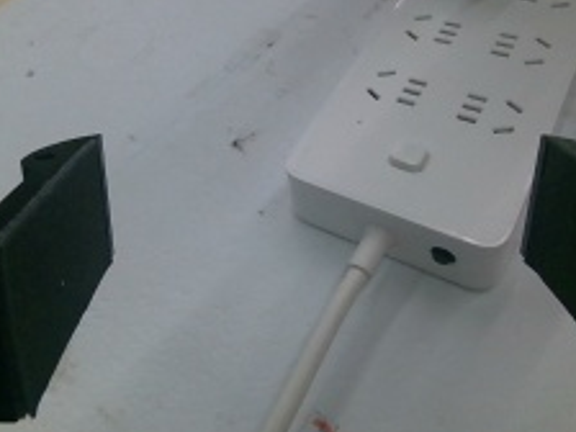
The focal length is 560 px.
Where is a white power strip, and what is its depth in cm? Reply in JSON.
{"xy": [412, 160], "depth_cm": 20.7}
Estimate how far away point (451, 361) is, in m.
0.19
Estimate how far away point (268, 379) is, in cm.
19.6
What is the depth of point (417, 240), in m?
0.20
